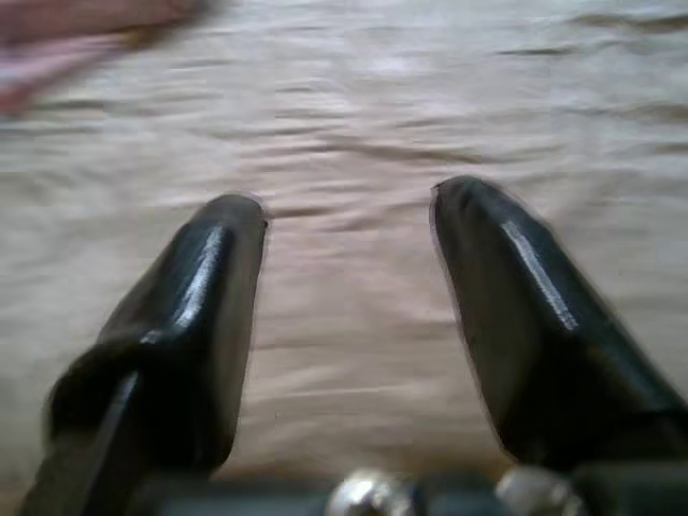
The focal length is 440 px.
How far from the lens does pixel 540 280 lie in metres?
0.062

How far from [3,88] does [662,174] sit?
802mm

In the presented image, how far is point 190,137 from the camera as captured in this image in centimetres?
52.0

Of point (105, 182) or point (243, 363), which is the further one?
point (105, 182)

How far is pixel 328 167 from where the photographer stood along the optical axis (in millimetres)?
497

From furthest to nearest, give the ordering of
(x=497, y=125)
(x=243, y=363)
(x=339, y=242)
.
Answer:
(x=497, y=125) > (x=339, y=242) > (x=243, y=363)

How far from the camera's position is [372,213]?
45.9 centimetres

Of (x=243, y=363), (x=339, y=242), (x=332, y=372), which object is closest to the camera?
(x=243, y=363)

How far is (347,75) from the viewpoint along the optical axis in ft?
1.945

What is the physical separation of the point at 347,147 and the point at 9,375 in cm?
39.9

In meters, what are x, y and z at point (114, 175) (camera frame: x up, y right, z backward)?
(0.089, -0.256, -0.482)

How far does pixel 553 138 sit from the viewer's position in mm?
522

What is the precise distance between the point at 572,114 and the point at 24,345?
2.153ft

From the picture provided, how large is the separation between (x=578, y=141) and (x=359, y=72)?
301 mm

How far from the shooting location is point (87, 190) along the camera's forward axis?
1.542ft

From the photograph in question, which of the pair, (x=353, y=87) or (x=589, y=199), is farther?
(x=353, y=87)

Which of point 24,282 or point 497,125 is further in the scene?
point 497,125

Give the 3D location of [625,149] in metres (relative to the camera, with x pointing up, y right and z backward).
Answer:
(0.127, 0.344, -0.509)

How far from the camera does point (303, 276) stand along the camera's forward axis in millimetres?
415

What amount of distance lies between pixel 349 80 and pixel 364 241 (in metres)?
0.273

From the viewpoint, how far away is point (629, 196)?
46.9 centimetres

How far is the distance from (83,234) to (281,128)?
253mm

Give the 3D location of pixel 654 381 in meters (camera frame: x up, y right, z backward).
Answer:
(-0.018, 0.045, -0.061)
